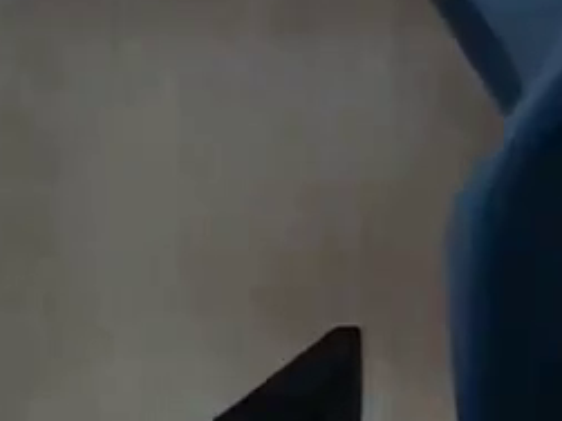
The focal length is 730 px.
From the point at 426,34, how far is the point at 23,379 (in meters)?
0.138

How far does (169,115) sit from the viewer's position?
0.193 metres

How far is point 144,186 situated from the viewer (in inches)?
7.67

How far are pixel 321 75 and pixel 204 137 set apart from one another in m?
0.034

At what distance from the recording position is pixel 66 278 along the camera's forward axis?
7.85 inches

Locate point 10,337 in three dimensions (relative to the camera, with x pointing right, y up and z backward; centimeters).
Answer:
(-7.0, -3.3, -20.3)

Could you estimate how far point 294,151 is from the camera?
0.187 m

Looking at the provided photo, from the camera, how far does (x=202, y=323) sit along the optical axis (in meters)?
0.192

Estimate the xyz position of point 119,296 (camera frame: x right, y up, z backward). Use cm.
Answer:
(-4.1, -2.3, -19.7)

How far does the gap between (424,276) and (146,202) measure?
0.074 meters

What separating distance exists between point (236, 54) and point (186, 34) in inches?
0.54

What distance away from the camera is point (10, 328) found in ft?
0.665

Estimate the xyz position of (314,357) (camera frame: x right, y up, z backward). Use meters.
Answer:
(0.004, -0.018, -0.089)

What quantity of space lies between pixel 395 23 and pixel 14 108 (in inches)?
3.98

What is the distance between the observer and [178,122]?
193mm

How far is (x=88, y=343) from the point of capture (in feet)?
0.651

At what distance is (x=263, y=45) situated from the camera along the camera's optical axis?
0.617ft
